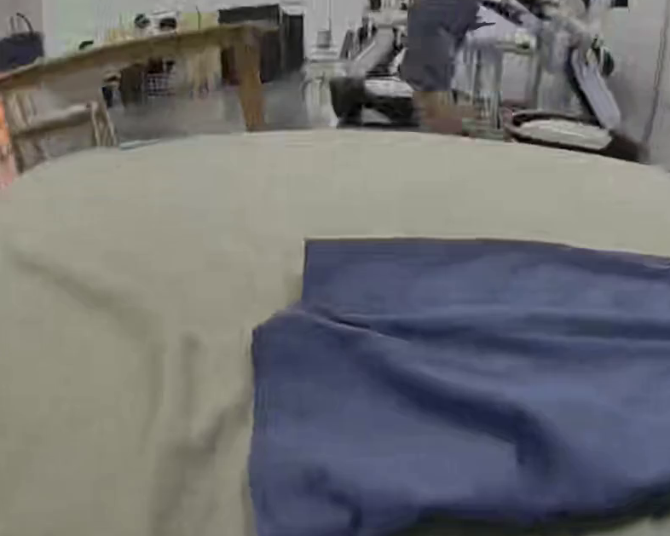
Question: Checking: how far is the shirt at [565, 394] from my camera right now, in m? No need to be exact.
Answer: 0.24 m

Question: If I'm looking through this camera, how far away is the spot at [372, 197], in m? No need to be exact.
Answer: 0.59 m

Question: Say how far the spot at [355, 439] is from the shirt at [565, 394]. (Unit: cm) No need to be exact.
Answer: 12 cm

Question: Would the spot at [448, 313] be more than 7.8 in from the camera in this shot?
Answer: Yes

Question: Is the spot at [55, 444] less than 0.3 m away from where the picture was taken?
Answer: Yes

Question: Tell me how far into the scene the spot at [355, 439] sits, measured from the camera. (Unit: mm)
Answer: 215 mm

